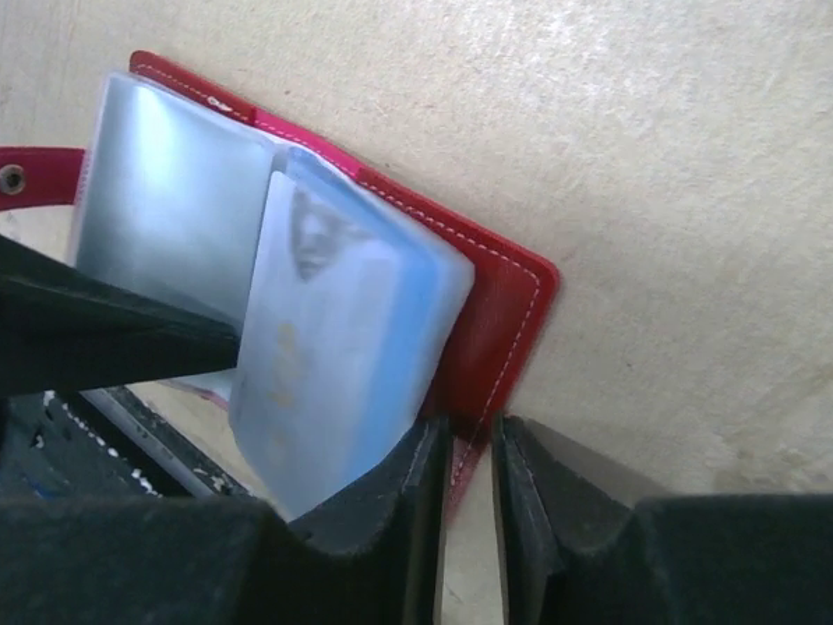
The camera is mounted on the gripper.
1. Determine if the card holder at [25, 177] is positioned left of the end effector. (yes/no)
Yes
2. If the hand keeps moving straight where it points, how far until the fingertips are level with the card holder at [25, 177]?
~0.076 metres
